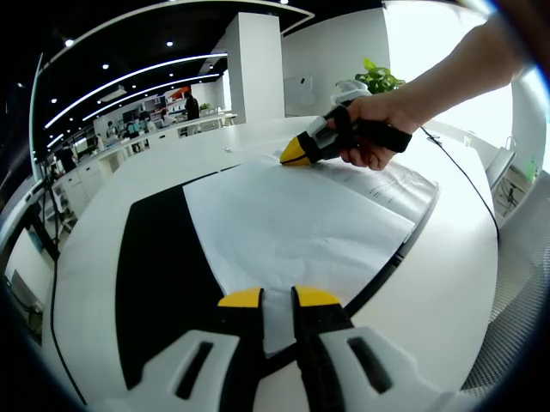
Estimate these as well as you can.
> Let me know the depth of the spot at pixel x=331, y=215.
18.5 centimetres.
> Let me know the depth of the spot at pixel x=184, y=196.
25.8 centimetres.
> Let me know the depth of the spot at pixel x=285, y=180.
25.9 centimetres.
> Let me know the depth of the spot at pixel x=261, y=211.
20.5 centimetres.
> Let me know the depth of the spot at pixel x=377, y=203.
19.1 centimetres.
